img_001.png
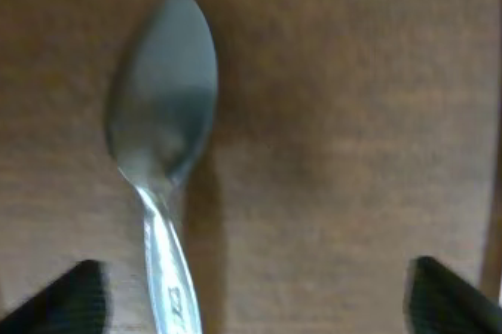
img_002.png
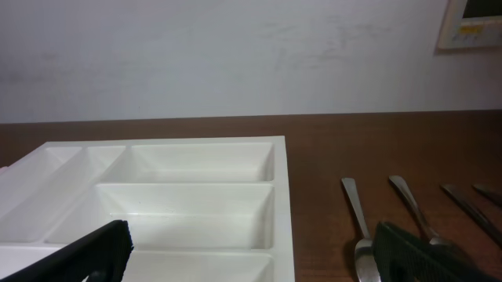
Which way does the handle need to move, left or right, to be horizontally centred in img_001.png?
right
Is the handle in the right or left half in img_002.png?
right
